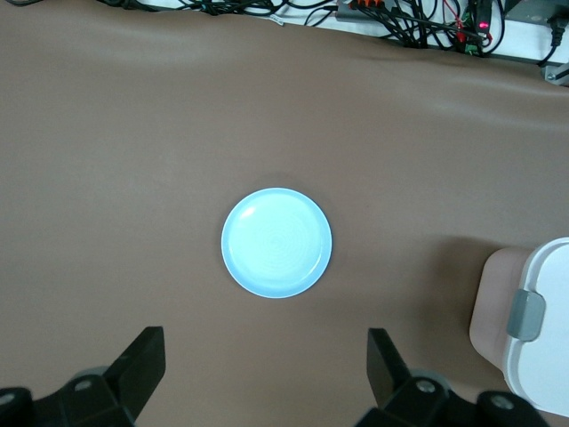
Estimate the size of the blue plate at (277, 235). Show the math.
Real size ≈ 18.6 cm
Opposite edges: (221, 242), (331, 242)
Size in the image = 331 − 221 = 110 px
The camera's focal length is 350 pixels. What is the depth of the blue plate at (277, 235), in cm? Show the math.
Depth = focal length × real size ÷ size in the image = 350 × 18.6 ÷ 110 = 59.2 cm
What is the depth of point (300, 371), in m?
0.60
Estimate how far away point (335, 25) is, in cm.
61.4
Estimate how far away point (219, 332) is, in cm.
59.4
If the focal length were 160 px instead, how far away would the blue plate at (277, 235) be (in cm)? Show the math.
Depth = focal length × real size ÷ size in the image = 160 × 18.6 ÷ 110 = 27.1 cm
